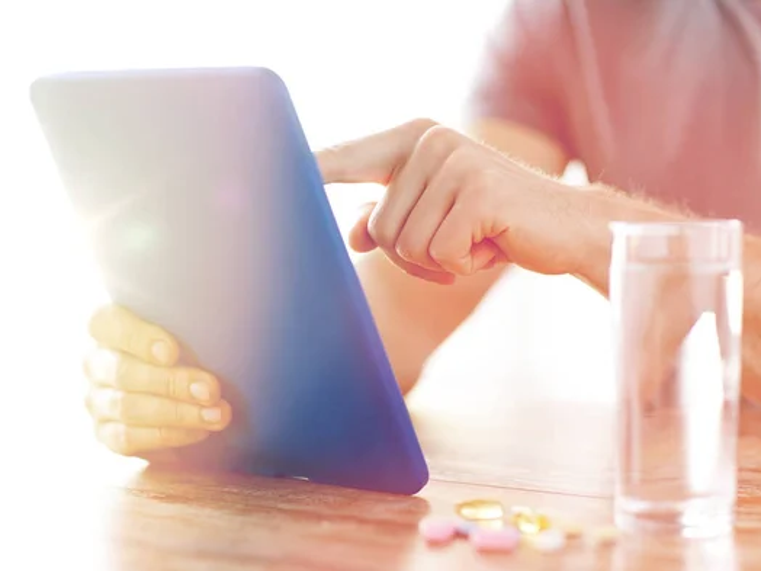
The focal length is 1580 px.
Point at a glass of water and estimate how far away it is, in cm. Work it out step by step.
Pixel: (677, 374)
Edges: (677, 223), (677, 531)
Span in the image = 531 - 223 = 308 px
Real span ≈ 12.8 cm
Depth = focal length * real span / span in the image = 1580 * 12.8 / 308 = 65.7 cm
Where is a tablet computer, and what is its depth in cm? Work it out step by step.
Pixel: (234, 265)
Edges: (109, 73), (388, 491)
Span in the image = sqrt((388 - 109)^2 + (491 - 73)^2) = 503 px
Real span ≈ 22.3 cm
Depth = focal length * real span / span in the image = 1580 * 22.3 / 503 = 70.0 cm
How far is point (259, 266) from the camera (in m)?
0.691
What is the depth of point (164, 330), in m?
0.769
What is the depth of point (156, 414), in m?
0.772
